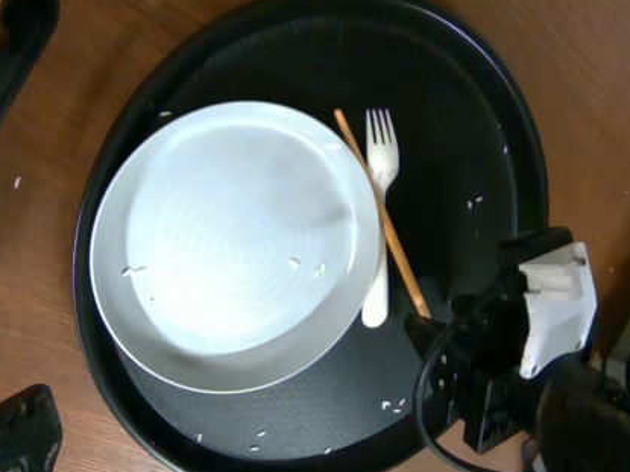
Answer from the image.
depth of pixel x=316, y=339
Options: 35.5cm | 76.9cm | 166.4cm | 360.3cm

35.5cm

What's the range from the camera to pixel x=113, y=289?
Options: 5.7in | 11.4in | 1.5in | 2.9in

11.4in

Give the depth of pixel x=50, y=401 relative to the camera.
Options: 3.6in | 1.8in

3.6in

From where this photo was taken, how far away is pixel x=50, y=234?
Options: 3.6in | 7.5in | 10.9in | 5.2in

10.9in

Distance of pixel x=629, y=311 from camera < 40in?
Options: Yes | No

Yes

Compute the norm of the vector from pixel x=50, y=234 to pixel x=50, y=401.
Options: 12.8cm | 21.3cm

21.3cm

